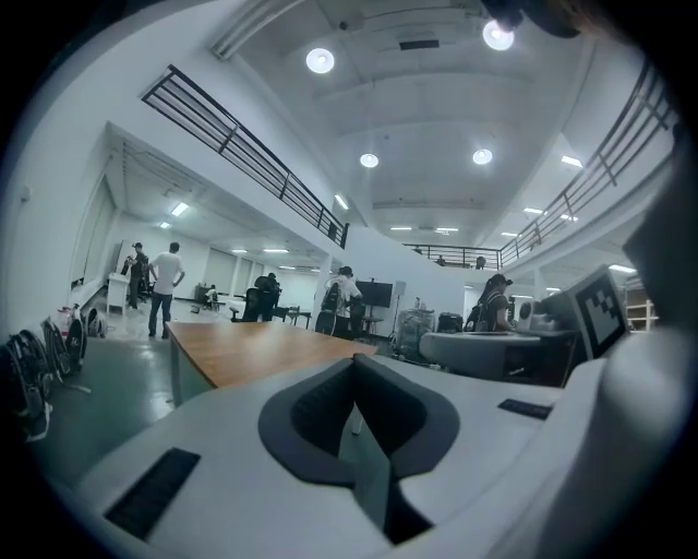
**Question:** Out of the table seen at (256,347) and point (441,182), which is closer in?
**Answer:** It's the table seen at (256,347).

